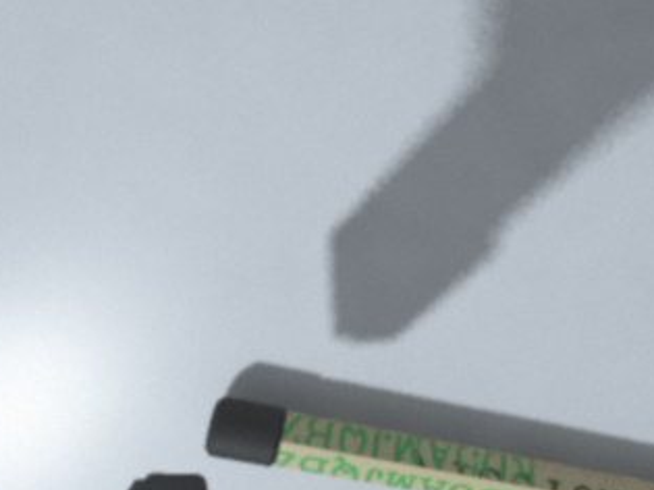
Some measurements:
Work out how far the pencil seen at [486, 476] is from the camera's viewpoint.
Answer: Roughly 11.7 cm.
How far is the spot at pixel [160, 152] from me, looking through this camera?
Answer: It's roughly 11.2 cm from the lens.
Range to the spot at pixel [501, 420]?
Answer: Around 12.4 cm.
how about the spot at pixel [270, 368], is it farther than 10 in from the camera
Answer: No
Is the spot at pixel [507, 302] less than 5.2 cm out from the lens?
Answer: No
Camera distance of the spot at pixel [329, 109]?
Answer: It's about 10.7 cm away.
